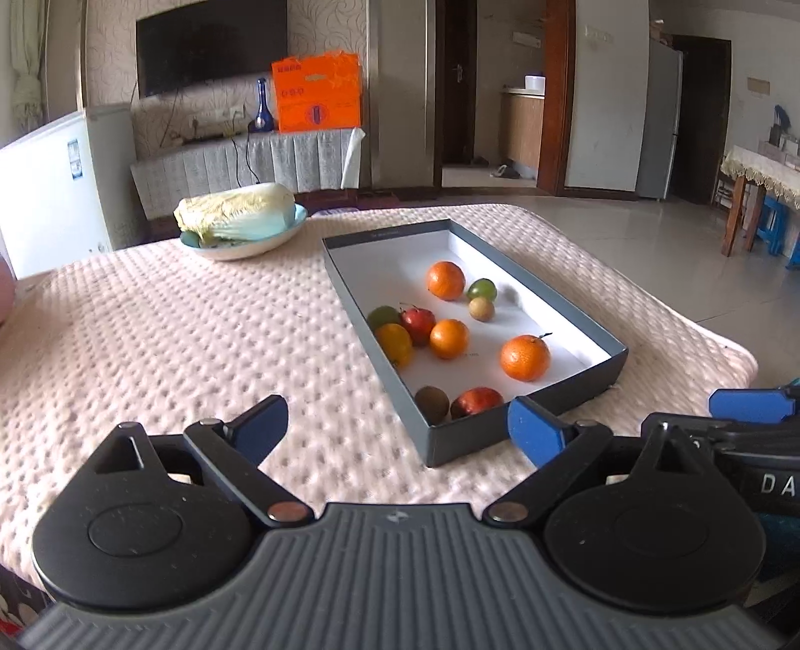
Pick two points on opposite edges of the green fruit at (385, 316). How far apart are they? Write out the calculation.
Actual span ≈ 2.9 cm
Opposite edges: (367, 322), (399, 312)
Span in pixels = √((399 - 367)² + (322 - 312)²) = 34 px
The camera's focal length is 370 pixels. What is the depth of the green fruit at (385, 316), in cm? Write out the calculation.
Depth = focal length × actual span / span in pixels = 370 × 2.9 / 34 = 31.6 cm
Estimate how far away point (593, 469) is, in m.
0.073
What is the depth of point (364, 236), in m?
0.452
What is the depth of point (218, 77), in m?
1.618
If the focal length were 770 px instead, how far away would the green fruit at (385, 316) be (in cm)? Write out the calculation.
Depth = focal length × actual span / span in pixels = 770 × 2.9 / 34 = 65.7 cm
